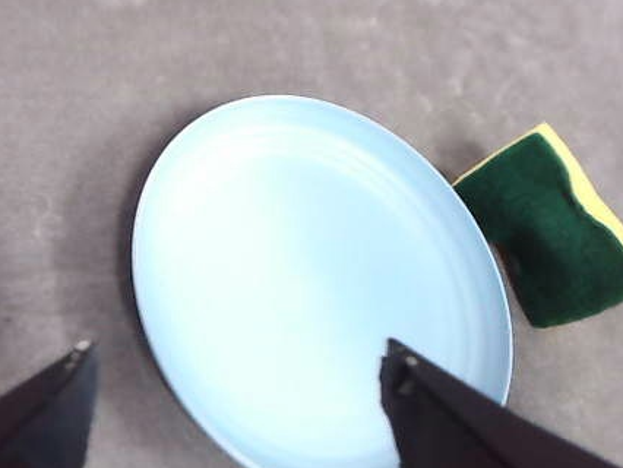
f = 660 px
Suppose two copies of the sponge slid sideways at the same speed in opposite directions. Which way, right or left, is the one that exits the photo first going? right
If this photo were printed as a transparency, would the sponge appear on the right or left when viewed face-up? right
